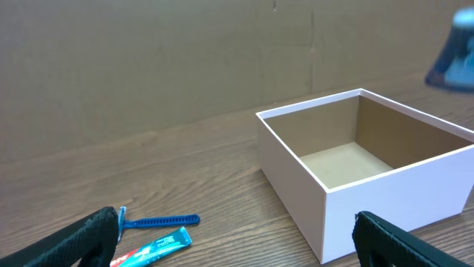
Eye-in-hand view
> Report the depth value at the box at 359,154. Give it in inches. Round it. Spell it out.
Sixteen inches.
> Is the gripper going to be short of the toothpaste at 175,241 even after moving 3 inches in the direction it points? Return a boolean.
True
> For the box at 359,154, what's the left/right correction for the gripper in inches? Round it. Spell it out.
Right: eight inches.
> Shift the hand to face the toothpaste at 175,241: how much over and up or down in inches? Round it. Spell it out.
Left: three inches, then down: seven inches.
